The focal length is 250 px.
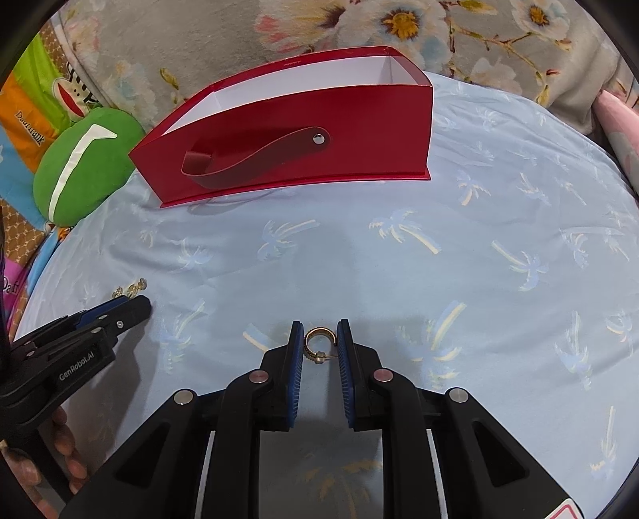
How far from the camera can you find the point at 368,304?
14.0cm

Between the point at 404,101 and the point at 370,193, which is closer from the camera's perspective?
the point at 404,101

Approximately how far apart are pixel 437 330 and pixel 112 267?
324mm

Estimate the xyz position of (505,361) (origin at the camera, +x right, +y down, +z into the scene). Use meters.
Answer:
(0.100, 0.050, 0.100)

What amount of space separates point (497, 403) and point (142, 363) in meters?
0.22

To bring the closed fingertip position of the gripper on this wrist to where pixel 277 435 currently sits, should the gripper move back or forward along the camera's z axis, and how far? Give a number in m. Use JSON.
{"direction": "back", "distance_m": 0.029}

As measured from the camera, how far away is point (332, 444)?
0.308 feet

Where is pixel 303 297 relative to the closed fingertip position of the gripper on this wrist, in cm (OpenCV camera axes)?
(-1.2, -1.9, 2.0)

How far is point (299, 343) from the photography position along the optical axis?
0.335 ft

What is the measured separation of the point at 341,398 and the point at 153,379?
0.12 meters

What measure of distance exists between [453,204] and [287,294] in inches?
6.00

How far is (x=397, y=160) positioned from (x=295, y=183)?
0.10 metres

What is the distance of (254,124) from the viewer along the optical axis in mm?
182

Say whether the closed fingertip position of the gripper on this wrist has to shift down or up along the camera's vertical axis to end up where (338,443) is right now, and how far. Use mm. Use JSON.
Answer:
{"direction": "down", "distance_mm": 45}

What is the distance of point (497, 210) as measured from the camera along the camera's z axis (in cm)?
17.1

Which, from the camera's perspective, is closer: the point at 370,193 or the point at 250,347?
the point at 250,347

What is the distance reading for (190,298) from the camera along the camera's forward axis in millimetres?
164

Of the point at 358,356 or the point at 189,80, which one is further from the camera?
the point at 189,80

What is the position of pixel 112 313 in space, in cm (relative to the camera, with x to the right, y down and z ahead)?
(-13.5, 2.9, 11.6)

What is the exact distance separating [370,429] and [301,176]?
0.711 feet

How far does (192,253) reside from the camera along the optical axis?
0.20 meters

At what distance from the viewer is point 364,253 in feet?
0.54

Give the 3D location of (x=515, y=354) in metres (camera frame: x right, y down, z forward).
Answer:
(0.108, 0.048, 0.100)

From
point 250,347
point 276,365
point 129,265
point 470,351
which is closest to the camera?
point 276,365

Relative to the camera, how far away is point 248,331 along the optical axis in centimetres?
14.0

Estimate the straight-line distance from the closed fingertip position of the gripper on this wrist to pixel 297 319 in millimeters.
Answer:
20

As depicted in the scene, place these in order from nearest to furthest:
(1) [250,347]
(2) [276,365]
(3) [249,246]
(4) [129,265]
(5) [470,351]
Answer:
(2) [276,365]
(5) [470,351]
(1) [250,347]
(3) [249,246]
(4) [129,265]
